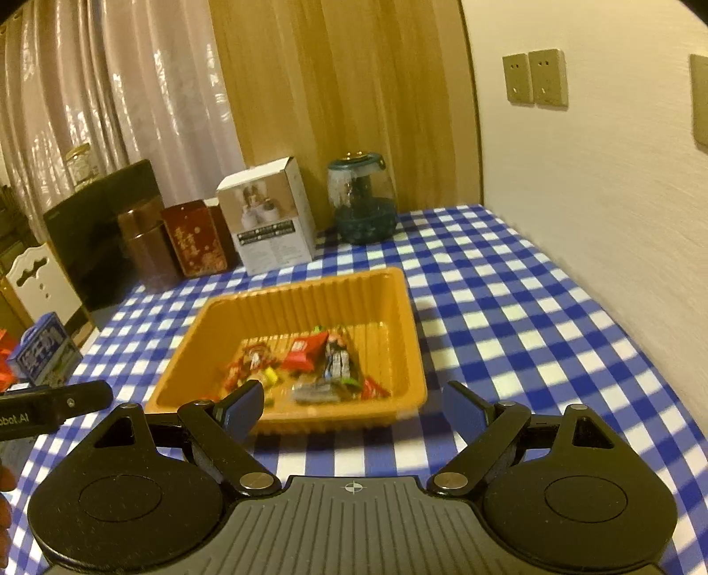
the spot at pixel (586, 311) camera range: 35.6 cm
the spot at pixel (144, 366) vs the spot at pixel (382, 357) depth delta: 5.8 cm
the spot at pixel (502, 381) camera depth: 31.0 cm
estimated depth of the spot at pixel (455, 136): 62.1 cm
